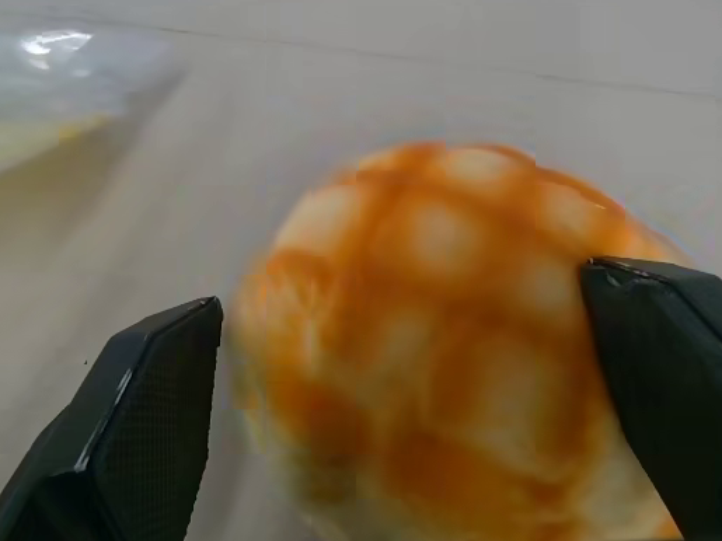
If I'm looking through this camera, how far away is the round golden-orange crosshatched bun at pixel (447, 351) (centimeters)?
The camera is 8.3 cm from the round golden-orange crosshatched bun at pixel (447, 351).
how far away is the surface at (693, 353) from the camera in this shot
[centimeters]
6.8 cm or so.
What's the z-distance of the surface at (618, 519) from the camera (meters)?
Roughly 0.083 m.
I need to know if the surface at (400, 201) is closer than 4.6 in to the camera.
yes
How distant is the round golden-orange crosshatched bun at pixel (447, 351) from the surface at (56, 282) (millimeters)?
That's roughly 100 mm.
